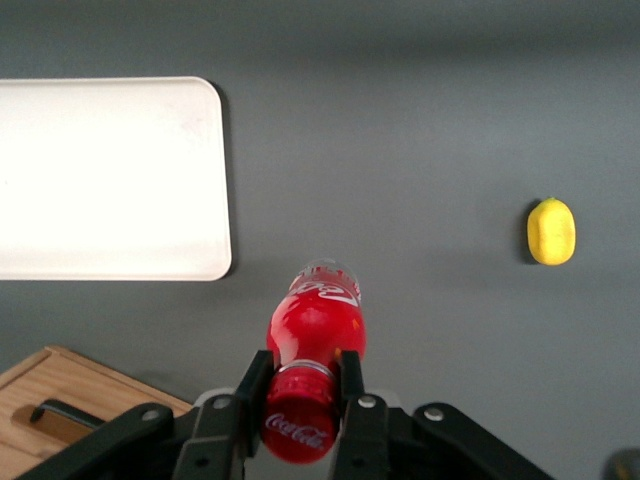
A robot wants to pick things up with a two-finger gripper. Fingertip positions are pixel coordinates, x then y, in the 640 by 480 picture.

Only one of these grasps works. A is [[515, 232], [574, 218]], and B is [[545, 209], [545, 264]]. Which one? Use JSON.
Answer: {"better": "A", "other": "finger_hits_object"}

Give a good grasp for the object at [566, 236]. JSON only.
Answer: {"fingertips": [[511, 233], [579, 227]]}

